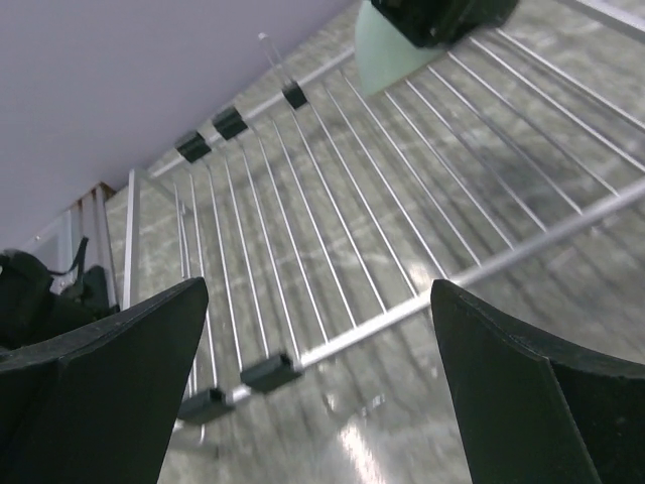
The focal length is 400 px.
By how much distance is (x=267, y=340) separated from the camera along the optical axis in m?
0.358

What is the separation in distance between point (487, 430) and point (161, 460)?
0.298ft

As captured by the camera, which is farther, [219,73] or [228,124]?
[219,73]

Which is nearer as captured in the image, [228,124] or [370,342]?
[370,342]

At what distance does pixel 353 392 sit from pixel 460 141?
24.9cm

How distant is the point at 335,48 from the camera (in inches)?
22.20

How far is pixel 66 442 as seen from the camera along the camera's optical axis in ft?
0.241

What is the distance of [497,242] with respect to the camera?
12.28 inches

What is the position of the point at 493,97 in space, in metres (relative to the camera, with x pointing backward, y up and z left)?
(-0.392, 0.142, -0.162)

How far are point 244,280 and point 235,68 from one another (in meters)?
0.402

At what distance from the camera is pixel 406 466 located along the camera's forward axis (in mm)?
259

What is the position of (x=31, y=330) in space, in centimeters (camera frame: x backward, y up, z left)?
(-38.4, -8.8, 29.2)

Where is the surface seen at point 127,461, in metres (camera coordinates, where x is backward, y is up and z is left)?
(-0.095, -0.054, 0.049)

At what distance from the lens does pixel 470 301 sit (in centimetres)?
11.6

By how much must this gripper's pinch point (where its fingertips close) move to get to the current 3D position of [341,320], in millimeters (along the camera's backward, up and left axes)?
(-187, -49, -15)

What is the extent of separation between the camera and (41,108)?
0.552m

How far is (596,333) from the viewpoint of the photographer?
9.93 inches

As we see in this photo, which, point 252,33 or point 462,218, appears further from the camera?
point 252,33

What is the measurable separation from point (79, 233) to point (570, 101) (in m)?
0.662

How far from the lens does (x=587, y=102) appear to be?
0.342 meters

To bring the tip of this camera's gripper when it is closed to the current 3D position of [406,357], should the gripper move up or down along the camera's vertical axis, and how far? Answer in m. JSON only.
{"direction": "down", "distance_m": 0.069}

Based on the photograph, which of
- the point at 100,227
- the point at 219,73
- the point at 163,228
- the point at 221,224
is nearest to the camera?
the point at 221,224

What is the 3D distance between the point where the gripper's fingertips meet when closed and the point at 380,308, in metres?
0.187

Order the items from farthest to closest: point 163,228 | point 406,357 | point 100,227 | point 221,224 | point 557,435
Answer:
point 100,227
point 163,228
point 221,224
point 406,357
point 557,435

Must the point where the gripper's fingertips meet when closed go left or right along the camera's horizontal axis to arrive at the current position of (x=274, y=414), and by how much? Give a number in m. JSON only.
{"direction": "left", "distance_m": 0.039}

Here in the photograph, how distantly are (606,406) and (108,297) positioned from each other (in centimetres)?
54.0

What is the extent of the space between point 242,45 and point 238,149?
20.5cm
